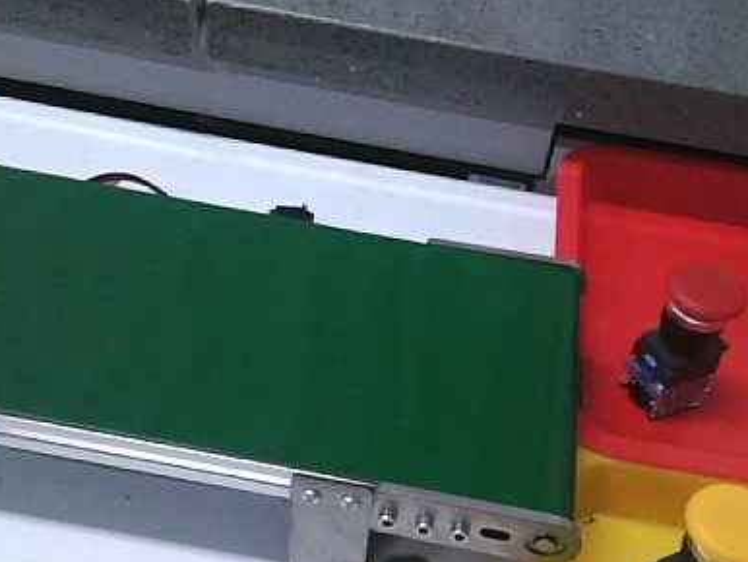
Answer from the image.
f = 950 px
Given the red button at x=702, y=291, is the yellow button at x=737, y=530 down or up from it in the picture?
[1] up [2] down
2
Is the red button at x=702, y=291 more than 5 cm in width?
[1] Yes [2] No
2
